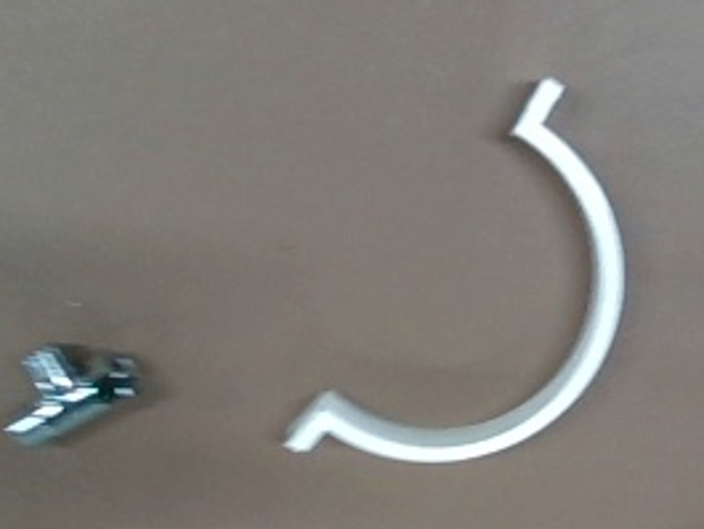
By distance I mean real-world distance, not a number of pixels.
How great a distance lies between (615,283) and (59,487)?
0.275 meters

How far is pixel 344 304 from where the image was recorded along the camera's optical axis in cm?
47.1

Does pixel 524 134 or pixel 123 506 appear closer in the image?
pixel 524 134

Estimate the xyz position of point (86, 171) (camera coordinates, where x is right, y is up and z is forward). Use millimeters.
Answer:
(-115, 39, 468)

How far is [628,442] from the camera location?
47.4 cm

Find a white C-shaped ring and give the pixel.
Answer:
(577, 370)

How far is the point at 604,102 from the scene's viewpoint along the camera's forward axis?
0.455 metres

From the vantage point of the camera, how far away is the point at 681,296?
46.4cm

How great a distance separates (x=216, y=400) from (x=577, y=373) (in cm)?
16.6

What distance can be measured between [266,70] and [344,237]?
0.256ft

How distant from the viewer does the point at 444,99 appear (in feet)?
1.501

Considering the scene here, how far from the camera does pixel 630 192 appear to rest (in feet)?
1.506

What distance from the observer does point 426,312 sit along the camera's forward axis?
0.470m

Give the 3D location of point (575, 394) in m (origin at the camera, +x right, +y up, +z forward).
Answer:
(0.100, -0.058, 0.455)

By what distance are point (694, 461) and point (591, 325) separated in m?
0.089

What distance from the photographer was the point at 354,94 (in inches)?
18.06

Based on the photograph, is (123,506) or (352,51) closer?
(352,51)
